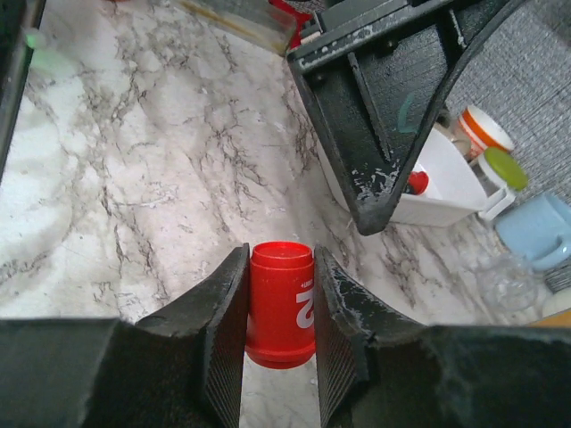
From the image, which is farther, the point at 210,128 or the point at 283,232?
the point at 210,128

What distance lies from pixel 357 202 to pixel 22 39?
0.385m

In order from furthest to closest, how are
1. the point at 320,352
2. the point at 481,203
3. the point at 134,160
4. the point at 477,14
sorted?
the point at 481,203 > the point at 134,160 > the point at 477,14 > the point at 320,352

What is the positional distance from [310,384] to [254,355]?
17.3 cm

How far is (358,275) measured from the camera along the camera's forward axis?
38.0 cm

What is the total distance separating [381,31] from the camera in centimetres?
13.0

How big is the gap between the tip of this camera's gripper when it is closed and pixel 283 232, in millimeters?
217

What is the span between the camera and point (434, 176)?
0.562 m

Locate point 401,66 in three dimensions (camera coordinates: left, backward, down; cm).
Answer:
(-4.6, -14.0, -6.0)

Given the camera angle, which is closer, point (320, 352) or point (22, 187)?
point (320, 352)

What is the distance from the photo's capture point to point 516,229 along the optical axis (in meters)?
0.539

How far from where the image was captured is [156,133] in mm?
364

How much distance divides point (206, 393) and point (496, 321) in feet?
1.598

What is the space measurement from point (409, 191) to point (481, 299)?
170 millimetres

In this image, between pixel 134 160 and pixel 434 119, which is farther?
pixel 134 160

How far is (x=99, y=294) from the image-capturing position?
0.819 feet

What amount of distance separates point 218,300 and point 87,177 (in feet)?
0.872

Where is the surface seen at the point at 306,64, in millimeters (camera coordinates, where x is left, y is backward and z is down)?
(-7, -138, -60)

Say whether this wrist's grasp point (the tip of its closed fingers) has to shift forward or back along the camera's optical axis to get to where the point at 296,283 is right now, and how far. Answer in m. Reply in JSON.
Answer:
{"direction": "back", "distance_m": 0.018}

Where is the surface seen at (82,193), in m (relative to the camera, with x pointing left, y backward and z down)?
(0.170, -0.288, -0.019)

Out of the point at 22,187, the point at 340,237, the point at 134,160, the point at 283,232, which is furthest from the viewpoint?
the point at 340,237

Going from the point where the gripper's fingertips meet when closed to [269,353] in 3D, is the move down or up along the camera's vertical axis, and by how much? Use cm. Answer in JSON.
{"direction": "down", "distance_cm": 3.4}

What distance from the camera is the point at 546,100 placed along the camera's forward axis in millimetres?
634

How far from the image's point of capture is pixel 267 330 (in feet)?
0.433

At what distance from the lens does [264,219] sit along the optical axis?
36.4cm

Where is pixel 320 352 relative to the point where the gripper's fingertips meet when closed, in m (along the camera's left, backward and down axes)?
(-0.015, 0.048, 0.021)

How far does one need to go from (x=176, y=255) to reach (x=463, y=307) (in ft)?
1.146
